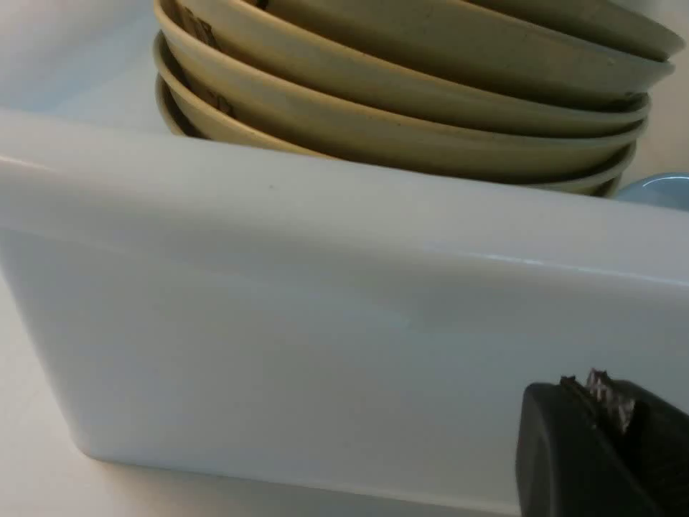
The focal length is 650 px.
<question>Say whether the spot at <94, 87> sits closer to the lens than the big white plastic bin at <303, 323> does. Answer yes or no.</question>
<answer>no</answer>
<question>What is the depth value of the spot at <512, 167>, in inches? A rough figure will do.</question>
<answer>About 8 inches from the camera.</answer>
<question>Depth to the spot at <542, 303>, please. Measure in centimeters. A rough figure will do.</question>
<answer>12 centimeters or so.</answer>
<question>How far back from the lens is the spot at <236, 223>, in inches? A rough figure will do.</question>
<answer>5 inches or so.</answer>
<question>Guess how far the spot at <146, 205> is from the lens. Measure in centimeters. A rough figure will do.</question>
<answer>It's 12 centimeters away.</answer>
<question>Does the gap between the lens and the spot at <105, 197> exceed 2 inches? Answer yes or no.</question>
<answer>yes</answer>
